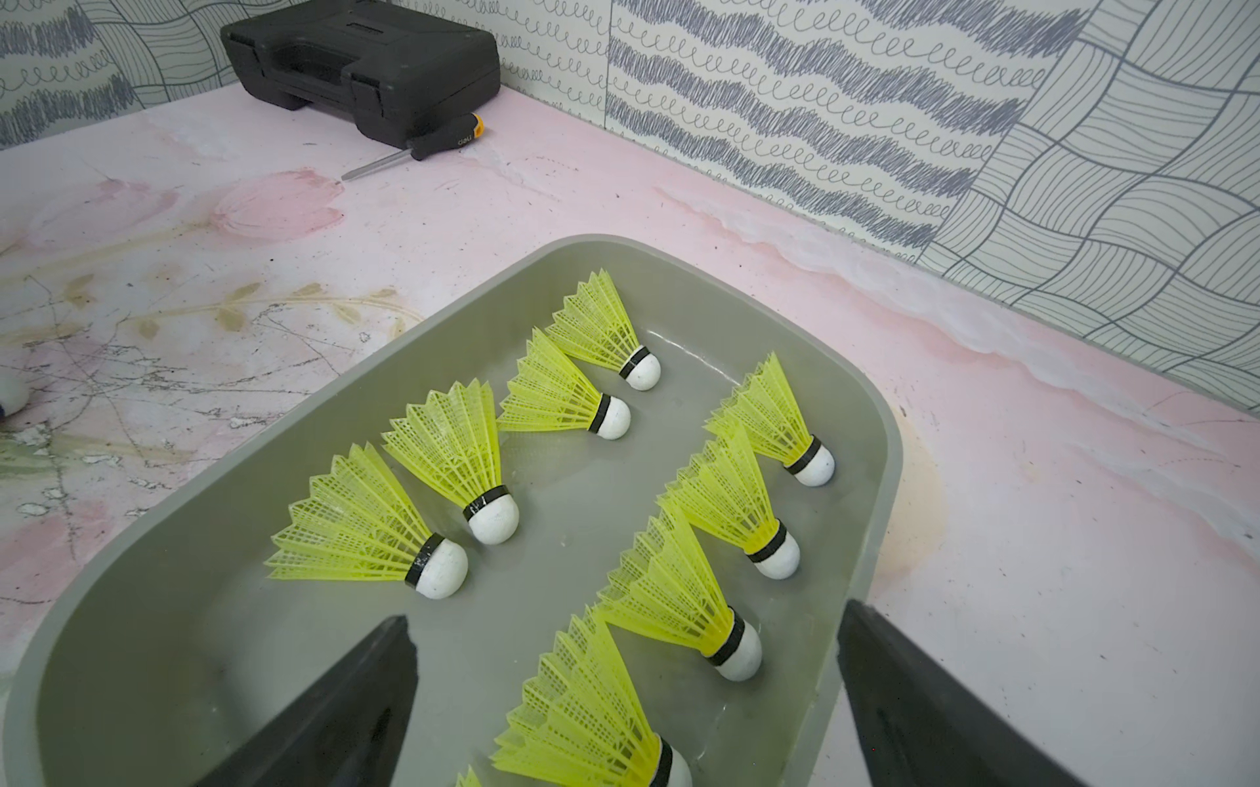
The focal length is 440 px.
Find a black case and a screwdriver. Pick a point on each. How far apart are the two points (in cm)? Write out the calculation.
Black case: pixel (387, 63), depth ~ 45.1 cm
Screwdriver: pixel (453, 135), depth ~ 47.5 cm
Difference across the image ~ 8.1 cm
Depth difference = 47.5 - 45.1 = 2.4 cm
Straight-line distance = sqrt(difference across the image**2 + depth difference**2) = sqrt(8.1**2 + 2.4**2) = 8.4 cm
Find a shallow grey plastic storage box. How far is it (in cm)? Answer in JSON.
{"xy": [177, 646], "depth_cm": 19.4}
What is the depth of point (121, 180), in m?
0.40
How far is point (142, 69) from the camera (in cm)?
49.3
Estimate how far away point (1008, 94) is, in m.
0.36
